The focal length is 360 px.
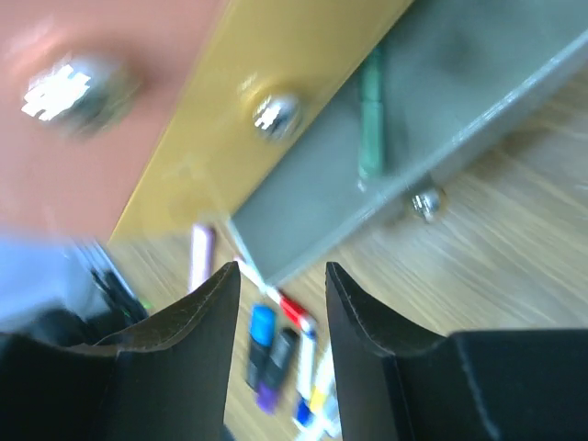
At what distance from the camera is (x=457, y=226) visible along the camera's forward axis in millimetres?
240

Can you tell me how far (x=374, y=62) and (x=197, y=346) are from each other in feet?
0.61

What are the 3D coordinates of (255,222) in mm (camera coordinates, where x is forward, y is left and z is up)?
(246, 28, 0)

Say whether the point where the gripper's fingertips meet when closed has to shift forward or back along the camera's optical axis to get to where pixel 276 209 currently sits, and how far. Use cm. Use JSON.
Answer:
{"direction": "forward", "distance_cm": 9.9}

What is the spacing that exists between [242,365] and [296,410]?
0.282 ft

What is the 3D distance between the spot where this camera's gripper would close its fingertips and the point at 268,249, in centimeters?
9.3

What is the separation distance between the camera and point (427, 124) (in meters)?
0.21

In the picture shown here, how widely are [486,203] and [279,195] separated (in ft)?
0.44

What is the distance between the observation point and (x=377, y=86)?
208mm

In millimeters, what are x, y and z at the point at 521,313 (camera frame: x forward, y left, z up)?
(224, -141, -57)

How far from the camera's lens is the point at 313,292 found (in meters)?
0.33

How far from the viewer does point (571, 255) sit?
203 millimetres

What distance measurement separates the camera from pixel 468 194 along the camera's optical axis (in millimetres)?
233

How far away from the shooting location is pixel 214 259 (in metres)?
0.42

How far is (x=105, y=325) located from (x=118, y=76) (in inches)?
21.79

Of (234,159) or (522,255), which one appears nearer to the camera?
(234,159)

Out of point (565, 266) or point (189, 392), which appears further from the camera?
point (565, 266)

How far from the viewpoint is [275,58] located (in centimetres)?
13.2

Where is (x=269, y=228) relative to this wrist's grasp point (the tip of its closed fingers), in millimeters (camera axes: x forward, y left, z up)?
(96, 12, 16)

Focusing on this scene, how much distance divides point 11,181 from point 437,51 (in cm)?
20.8

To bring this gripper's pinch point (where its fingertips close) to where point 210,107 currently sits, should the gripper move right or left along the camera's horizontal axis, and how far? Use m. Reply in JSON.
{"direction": "left", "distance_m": 0.027}

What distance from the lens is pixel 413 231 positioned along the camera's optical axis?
0.856ft

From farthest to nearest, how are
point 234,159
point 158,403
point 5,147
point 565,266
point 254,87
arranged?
point 565,266
point 234,159
point 254,87
point 5,147
point 158,403

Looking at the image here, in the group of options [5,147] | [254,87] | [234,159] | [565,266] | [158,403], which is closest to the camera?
[158,403]

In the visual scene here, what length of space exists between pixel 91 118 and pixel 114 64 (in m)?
0.02

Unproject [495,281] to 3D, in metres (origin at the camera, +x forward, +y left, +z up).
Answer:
(0.231, -0.129, -0.038)

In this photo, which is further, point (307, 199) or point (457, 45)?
point (307, 199)
